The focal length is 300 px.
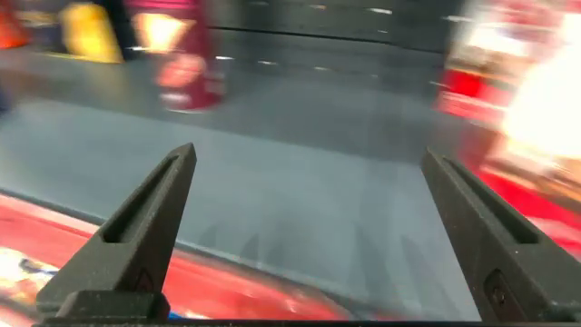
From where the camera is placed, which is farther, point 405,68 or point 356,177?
point 405,68

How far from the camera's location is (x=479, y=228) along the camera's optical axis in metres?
0.09

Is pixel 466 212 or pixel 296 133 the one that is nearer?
pixel 466 212

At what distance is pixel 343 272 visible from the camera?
0.610ft

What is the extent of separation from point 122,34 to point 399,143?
402 mm

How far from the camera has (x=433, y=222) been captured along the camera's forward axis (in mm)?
209

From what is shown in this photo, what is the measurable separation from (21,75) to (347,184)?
444mm

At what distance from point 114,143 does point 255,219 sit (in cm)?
16.2

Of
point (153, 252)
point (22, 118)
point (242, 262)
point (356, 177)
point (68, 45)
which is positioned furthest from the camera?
point (68, 45)

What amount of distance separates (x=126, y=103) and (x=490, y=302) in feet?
1.18

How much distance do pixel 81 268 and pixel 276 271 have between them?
0.14m

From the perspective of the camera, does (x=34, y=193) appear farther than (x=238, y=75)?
No

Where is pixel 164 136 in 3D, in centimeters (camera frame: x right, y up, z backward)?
(-11.9, 2.5, -28.2)

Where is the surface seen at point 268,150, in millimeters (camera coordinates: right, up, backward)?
(-19, 11, -266)

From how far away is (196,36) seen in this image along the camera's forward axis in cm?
28.8

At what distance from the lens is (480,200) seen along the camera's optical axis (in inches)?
3.66

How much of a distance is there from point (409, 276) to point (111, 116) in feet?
1.03

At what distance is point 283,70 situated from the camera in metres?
0.37

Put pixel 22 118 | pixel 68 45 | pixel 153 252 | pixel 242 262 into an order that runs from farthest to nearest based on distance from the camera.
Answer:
pixel 68 45 → pixel 22 118 → pixel 242 262 → pixel 153 252

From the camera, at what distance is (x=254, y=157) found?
259mm

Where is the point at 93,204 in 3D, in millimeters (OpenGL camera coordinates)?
(-150, -32, -226)

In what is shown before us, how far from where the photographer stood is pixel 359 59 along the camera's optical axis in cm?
38.2

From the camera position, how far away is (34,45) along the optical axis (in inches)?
18.16
